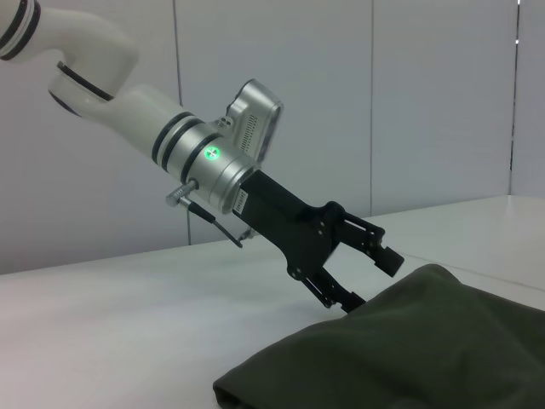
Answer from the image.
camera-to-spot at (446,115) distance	1.154 meters
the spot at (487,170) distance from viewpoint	1.239 meters
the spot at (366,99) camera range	1.049 meters
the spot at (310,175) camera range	1.014 meters
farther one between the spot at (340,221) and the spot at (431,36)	the spot at (431,36)
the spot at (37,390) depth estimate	0.384 meters
